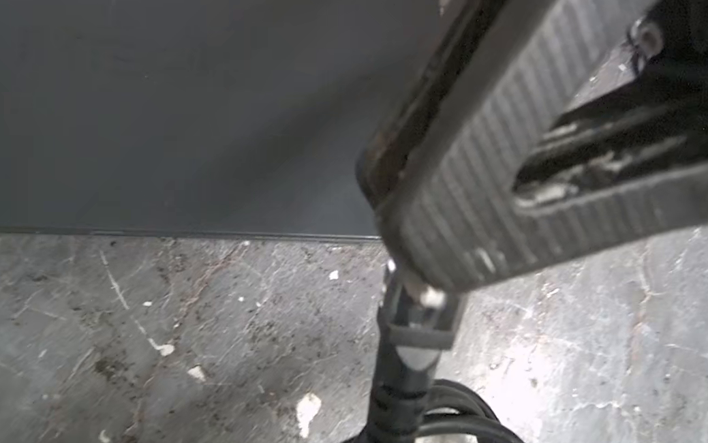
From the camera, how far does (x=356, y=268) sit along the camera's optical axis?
0.17 m

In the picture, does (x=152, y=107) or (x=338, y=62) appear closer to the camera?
(x=152, y=107)

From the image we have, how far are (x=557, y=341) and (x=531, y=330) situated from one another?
13mm

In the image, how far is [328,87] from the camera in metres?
0.16

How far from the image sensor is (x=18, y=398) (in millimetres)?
139

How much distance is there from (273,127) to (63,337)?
0.293 feet

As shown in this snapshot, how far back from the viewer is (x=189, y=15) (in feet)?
0.51

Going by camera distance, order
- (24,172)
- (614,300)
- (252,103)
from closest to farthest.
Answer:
(24,172) → (252,103) → (614,300)

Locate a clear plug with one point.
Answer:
[418,313]

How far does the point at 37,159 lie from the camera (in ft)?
0.44

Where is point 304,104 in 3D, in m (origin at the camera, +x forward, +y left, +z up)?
(0.158, 0.016, 0.037)

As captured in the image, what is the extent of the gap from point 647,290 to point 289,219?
0.555 feet

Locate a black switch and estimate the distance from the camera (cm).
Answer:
(152, 86), 14.7 cm

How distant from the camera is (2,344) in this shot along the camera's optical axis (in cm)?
14.2

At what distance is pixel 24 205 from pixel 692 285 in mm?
268

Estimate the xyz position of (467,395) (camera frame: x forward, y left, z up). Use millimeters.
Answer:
(162, -41, -59)

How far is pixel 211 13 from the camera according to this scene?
158 mm

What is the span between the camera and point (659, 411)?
0.19 m

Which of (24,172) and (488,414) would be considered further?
(488,414)
